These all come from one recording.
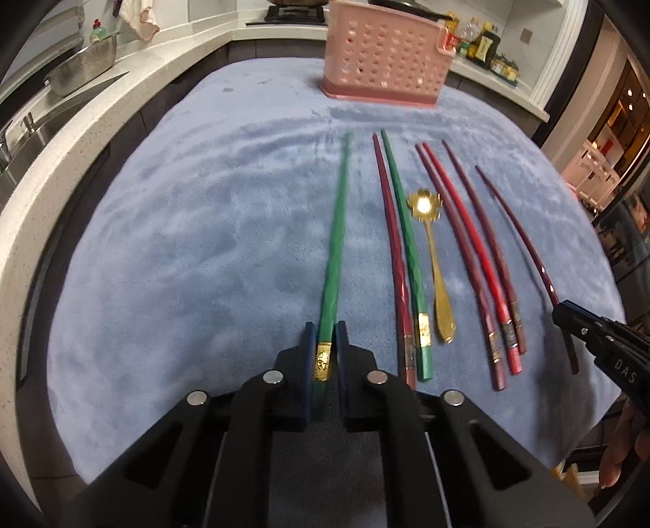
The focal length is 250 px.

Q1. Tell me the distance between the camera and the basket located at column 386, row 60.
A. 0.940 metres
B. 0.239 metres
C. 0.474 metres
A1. B.

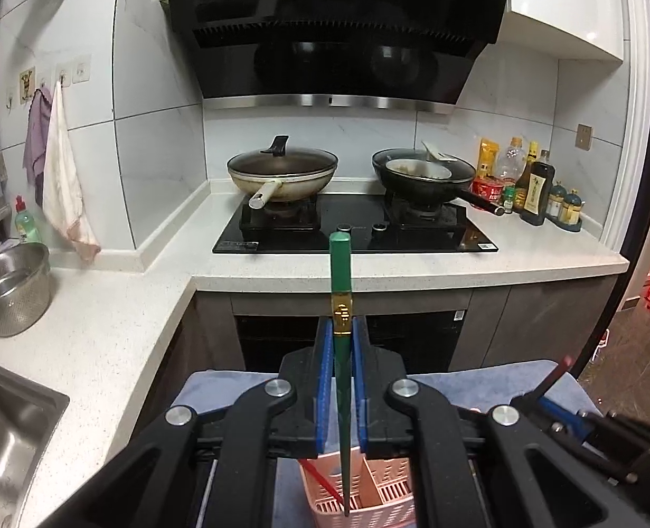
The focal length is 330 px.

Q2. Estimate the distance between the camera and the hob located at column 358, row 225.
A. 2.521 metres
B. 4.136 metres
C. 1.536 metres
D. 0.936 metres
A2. D.

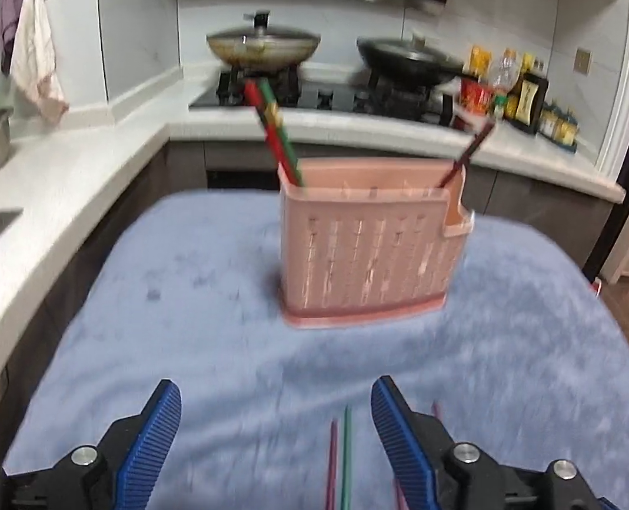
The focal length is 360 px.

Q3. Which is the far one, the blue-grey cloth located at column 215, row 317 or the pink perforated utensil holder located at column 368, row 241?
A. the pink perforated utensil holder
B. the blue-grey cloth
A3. B.

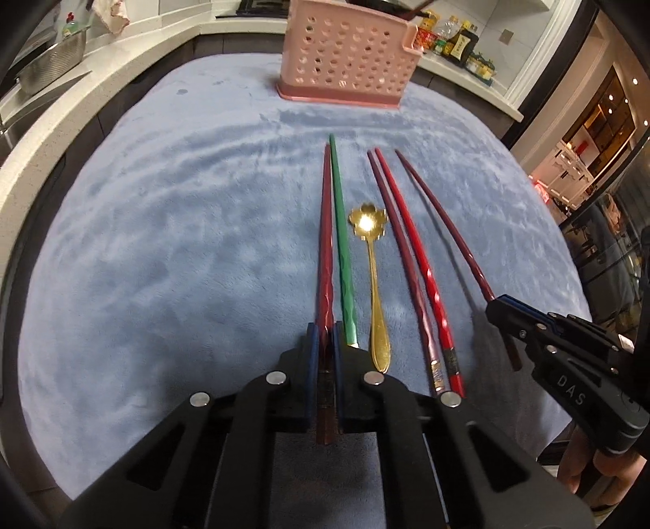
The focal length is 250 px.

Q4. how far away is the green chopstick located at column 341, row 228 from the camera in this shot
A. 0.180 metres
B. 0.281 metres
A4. A.

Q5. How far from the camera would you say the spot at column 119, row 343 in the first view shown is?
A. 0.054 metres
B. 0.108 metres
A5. B.

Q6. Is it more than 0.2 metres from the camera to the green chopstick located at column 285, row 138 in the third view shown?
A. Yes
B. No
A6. A.

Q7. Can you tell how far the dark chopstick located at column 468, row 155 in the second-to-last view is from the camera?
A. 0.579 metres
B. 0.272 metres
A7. B.

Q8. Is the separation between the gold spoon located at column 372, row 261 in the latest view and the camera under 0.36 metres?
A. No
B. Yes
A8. B.

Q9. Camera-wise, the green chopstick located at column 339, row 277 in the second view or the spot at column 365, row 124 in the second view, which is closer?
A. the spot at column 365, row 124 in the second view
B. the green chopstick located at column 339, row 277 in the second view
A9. B.

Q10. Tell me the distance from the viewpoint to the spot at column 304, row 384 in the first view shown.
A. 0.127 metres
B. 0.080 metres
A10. B.

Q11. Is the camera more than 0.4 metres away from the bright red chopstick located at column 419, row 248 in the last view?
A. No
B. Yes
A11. A.

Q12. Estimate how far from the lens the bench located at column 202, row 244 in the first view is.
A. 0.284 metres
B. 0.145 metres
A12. B.

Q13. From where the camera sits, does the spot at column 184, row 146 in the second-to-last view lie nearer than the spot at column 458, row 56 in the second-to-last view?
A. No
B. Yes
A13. B.

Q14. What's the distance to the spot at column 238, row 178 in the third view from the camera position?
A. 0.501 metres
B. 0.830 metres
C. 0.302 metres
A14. B.

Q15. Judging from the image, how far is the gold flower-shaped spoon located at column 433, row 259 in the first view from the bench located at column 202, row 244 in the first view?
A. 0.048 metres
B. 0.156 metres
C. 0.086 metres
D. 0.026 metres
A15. B.

